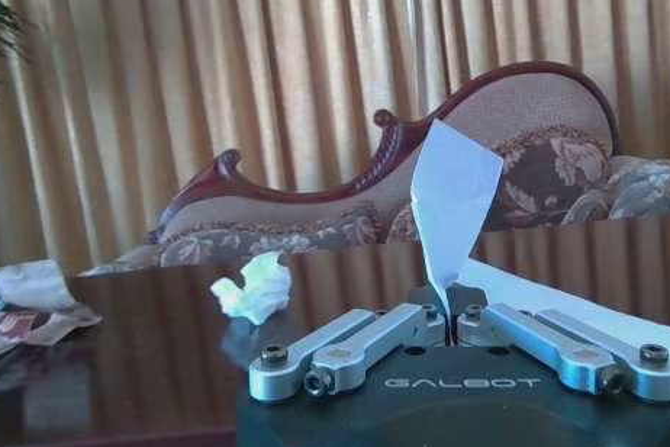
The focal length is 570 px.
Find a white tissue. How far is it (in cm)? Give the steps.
Location: (266, 293)
Edges: (224, 311), (288, 271)
Span in the image = √((288 − 224)² + (311 − 271)²) = 75 px
True span ≈ 7.7 cm
Distance = focal length × true span ÷ span in the image = 570 × 7.7 ÷ 75 = 58.5 cm
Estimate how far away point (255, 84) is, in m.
2.50
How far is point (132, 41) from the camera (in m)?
2.48
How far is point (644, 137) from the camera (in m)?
2.55
